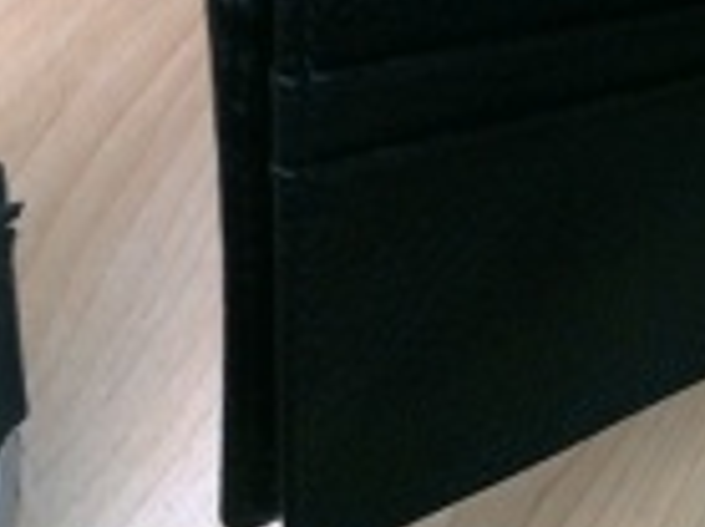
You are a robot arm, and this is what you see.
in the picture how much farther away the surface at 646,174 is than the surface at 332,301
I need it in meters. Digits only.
0.032
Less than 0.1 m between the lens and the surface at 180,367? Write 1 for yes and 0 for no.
0
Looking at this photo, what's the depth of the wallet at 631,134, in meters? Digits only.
0.146
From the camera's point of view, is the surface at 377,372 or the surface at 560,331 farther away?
surface at 560,331
